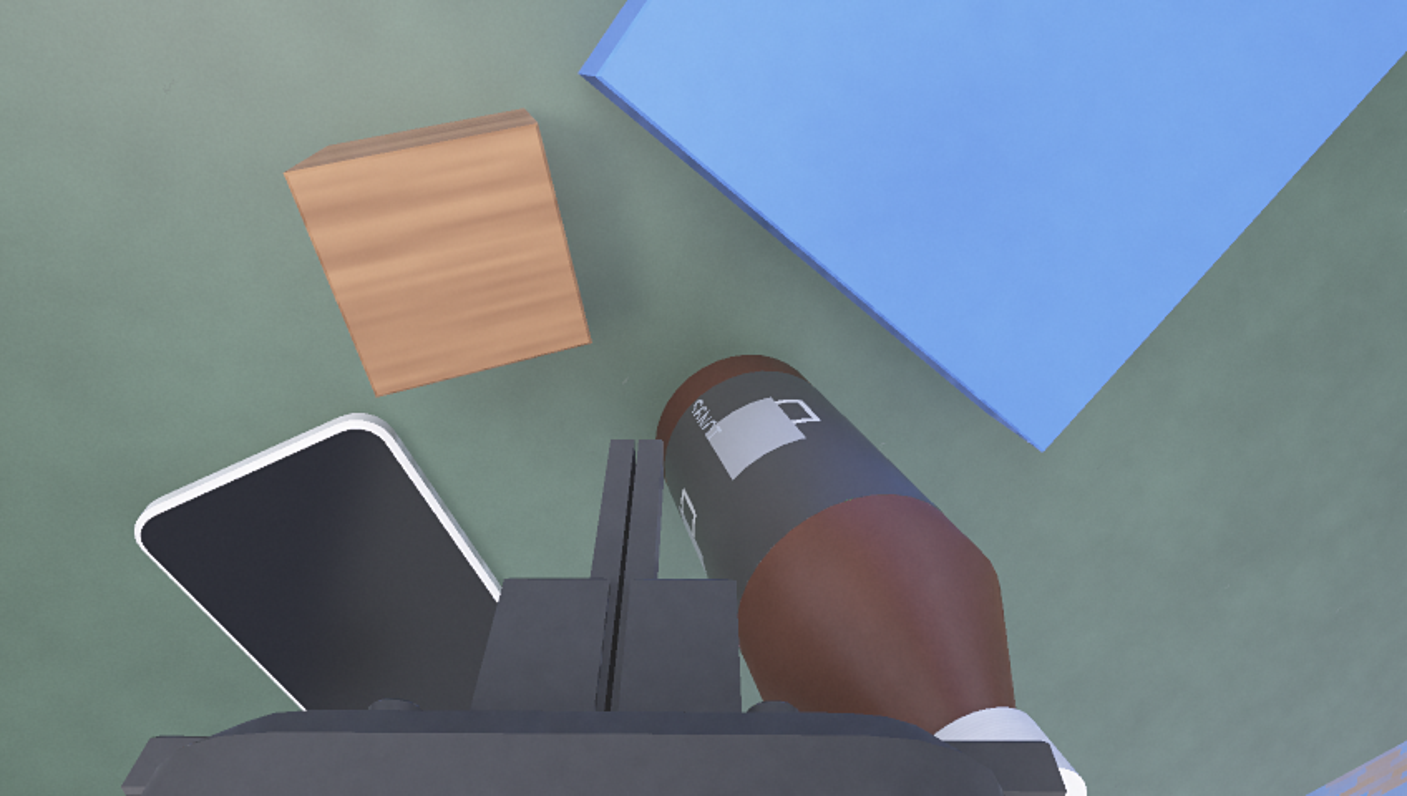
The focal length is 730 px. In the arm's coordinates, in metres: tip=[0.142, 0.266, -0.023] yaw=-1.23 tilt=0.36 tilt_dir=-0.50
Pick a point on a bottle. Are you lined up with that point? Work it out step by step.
Bottle: pixel (838, 561)
Where the gripper would land: (589, 335)
Gap right in the image ≈ 0.043 m
Gap up in the image ≈ -0.034 m
Image right, in the arm's axes = (cos(yaw), sin(yaw)) = (cos(-1.23), sin(-1.23)) = (0.334, -0.942)
Image up, in the arm's axes = (-sin(yaw), cos(yaw)) = (0.942, 0.334)
Move = gap right · image right + gap up · image up = 0.043 · (0.334, -0.942) + (-0.034) · (0.942, 0.334) = (-0.018, -0.052) m
New position = tip + move = (0.142, 0.266) + (-0.018, -0.052) = (0.124, 0.214) m
Length of the move = √((-0.018)² + (-0.052)²) = 0.055 m
Lined up (within 0.02 m)? 0.055 ≥ 0.02, so no
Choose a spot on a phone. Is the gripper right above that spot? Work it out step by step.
Phone: pixel (334, 569)
Where the gripper would land: (589, 335)
Gap right in the image ≈ -0.079 m
Gap up in the image ≈ -0.086 m
Image right, in the arm's axes = (cos(yaw), sin(yaw)) = (cos(-1.23), sin(-1.23)) = (0.334, -0.942)
Image up, in the arm's axes = (-sin(yaw), cos(yaw)) = (0.942, 0.334)
Move = gap right · image right + gap up · image up = -0.079 · (0.334, -0.942) + (-0.086) · (0.942, 0.334) = (-0.107, 0.046) m
New position = tip + move = (0.142, 0.266) + (-0.107, 0.046) = (0.035, 0.312) m
Length of the move = √((-0.107)² + 0.046²) = 0.116 m
Lined up (within 0.02 m)? 0.116 ≥ 0.02, so no
